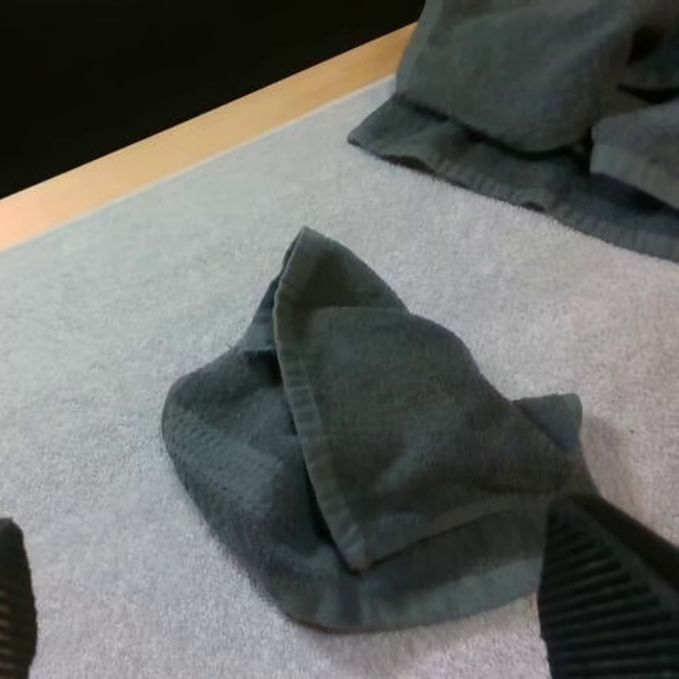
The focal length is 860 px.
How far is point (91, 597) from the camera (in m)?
0.436
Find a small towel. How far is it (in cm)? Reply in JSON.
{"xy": [347, 449], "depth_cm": 40.6}
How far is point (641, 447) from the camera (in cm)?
43.4
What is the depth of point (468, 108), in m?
0.574
